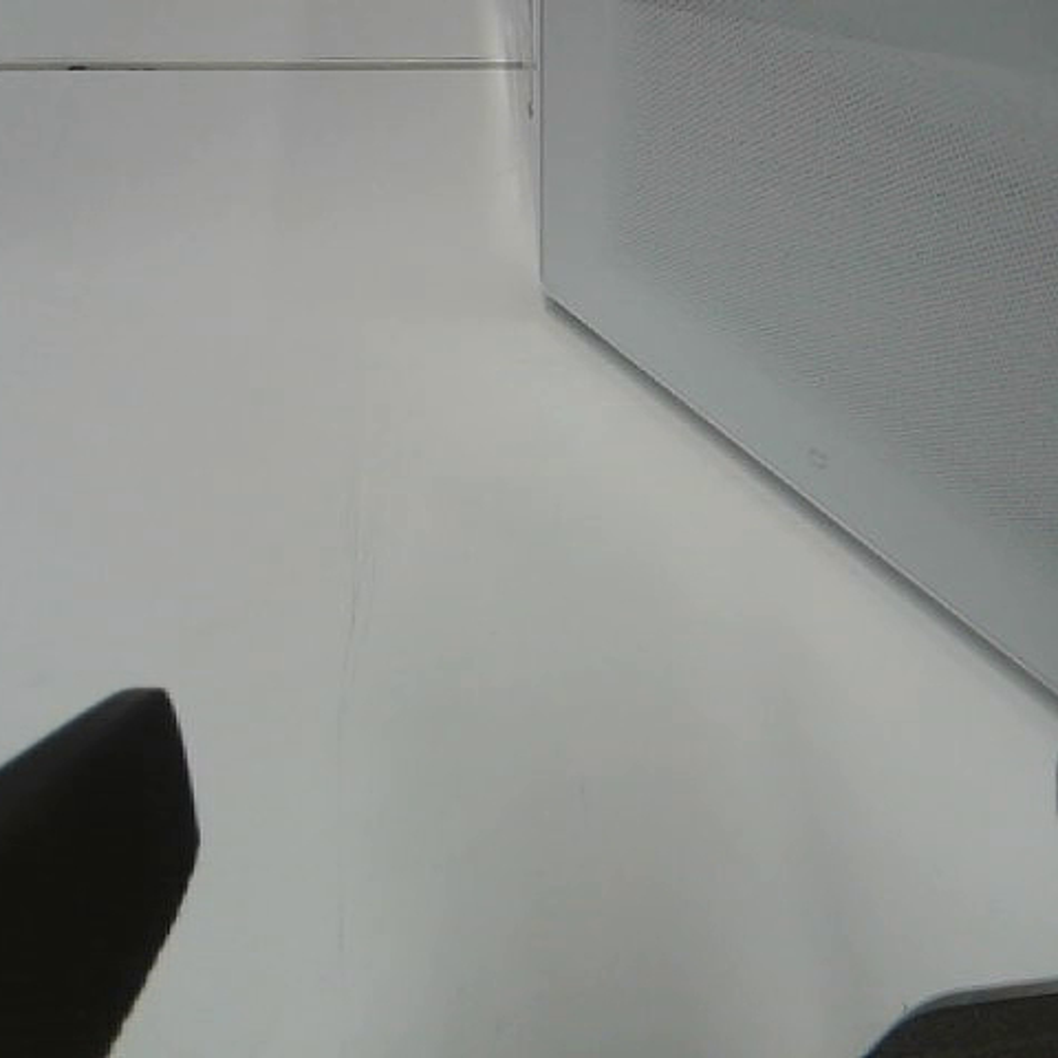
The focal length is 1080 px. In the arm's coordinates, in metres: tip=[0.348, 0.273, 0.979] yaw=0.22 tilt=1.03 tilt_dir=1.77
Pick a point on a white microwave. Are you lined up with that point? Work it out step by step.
White microwave: at (986, 263)
Spot straight below the gripper: below the image
Gap right in the image ≈ 0.111 m
Gap up in the image ≈ 0.203 m
Image right, in the arm's axes = (cos(yaw), sin(yaw)) = (cos(0.22), sin(0.22)) = (0.976, 0.218)
Image up, in the arm's axes = (-sin(yaw), cos(yaw)) = (-0.218, 0.976)
Move = gap right × image right + gap up × image up = 0.111 × (0.976, 0.218) + 0.203 × (-0.218, 0.976) = (0.064, 0.222) m
New position = tip + move = (0.348, 0.273) + (0.064, 0.222) = (0.412, 0.495) m
Distance to move = √(0.064² + 0.222²) = 0.231 m
Lined up (within 0.02 m)? 0.231 ≥ 0.02, so no
